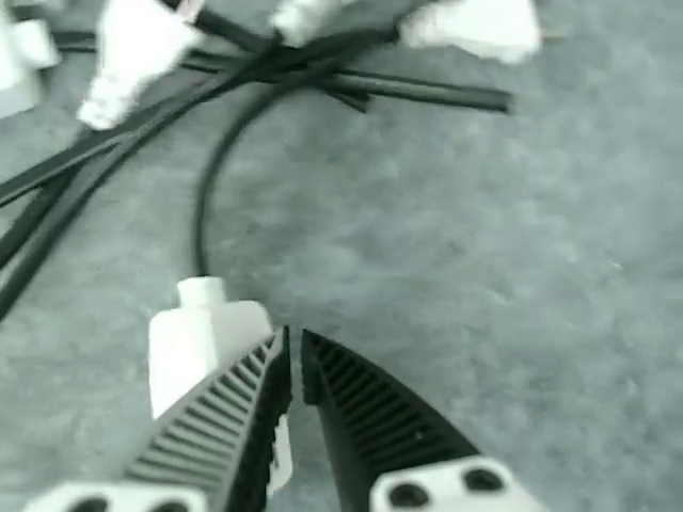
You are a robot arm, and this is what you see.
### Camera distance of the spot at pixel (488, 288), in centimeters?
approx. 15 cm

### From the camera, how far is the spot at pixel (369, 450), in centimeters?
approx. 9 cm

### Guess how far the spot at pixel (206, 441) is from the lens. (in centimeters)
approx. 9 cm

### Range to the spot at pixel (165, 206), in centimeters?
approx. 14 cm

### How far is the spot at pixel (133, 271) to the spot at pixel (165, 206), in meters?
approx. 0.02 m

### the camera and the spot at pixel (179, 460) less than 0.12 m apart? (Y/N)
Y

